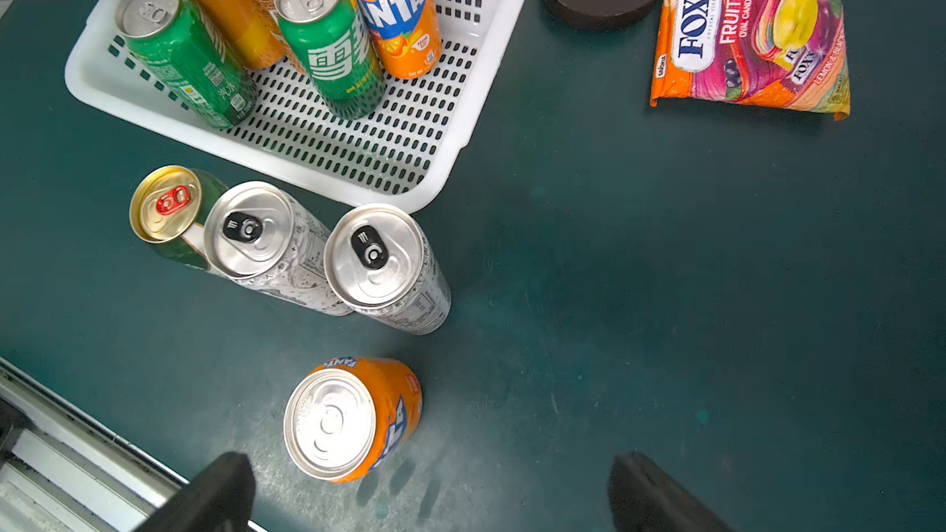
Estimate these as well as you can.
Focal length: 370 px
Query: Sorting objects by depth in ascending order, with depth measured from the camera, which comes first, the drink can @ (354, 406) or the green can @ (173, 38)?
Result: The drink can
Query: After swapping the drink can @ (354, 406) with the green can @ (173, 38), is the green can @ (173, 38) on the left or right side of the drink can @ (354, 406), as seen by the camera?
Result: Right
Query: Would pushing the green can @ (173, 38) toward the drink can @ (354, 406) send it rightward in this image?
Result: Yes
